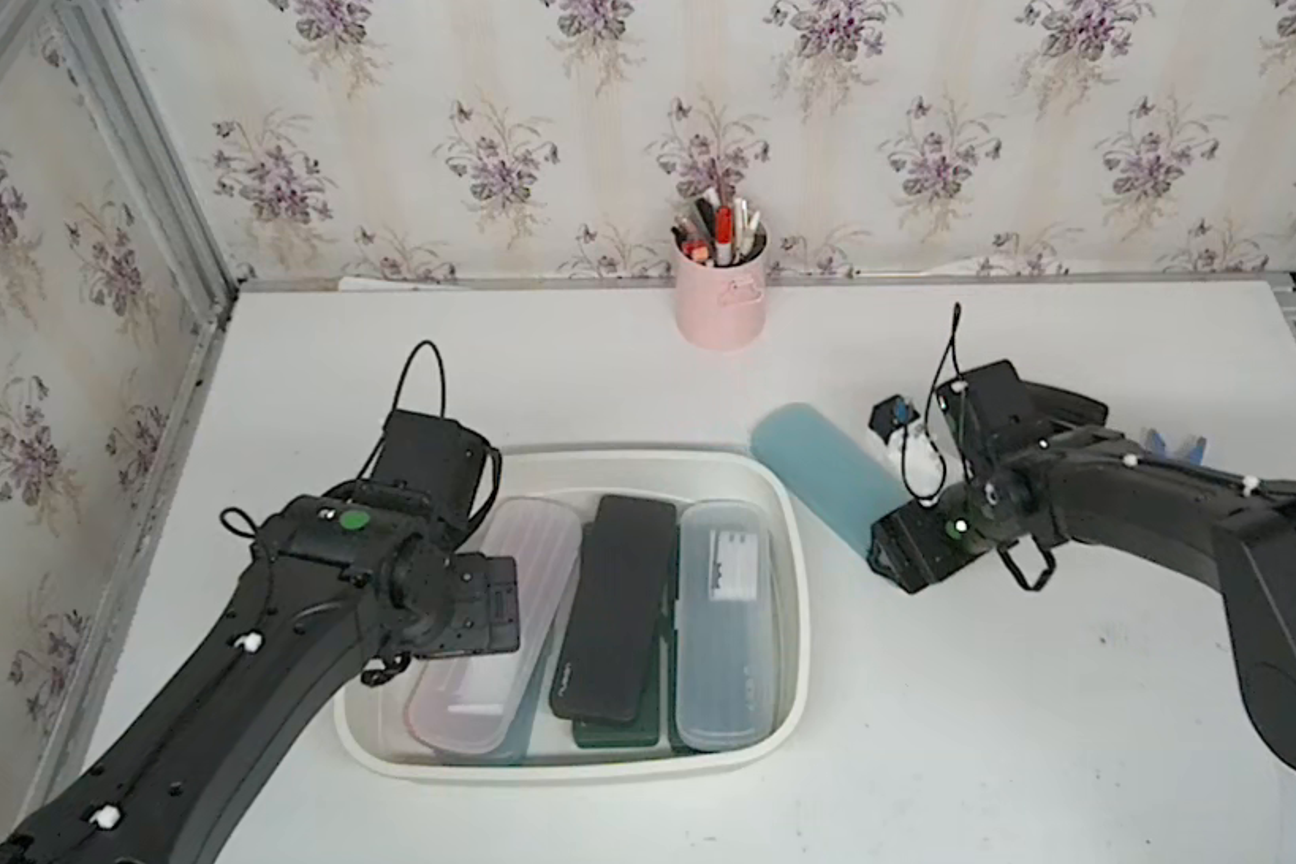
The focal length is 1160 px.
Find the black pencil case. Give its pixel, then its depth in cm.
(621, 575), 95.5 cm
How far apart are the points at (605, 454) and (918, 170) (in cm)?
45.0
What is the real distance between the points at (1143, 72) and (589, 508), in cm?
65.8
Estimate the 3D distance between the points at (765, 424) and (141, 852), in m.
0.735
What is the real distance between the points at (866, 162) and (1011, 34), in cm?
18.7
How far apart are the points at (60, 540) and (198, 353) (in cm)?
28.6
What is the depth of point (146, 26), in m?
1.020
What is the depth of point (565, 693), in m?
0.879
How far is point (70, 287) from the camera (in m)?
1.014
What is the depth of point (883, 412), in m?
0.945
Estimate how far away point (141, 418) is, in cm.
112.6
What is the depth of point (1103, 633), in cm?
96.8
